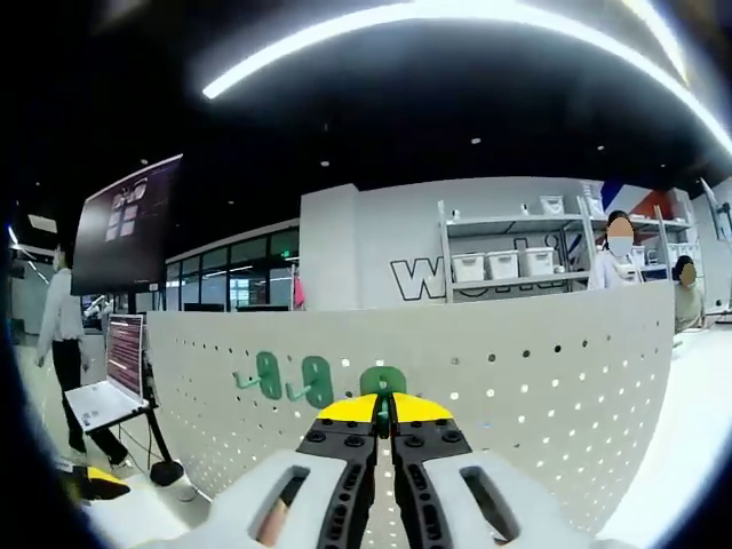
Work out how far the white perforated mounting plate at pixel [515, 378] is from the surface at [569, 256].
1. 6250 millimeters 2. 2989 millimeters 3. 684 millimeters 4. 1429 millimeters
2
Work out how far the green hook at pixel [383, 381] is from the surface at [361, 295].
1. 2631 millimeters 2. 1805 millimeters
1
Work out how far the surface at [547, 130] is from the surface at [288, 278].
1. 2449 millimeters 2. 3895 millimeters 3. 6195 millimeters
2
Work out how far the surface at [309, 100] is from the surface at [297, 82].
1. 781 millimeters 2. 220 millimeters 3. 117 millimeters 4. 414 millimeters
2
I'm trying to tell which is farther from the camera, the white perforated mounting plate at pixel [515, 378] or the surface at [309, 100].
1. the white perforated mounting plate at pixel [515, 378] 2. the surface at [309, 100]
2
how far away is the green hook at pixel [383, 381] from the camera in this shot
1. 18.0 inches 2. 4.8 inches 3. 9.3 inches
2
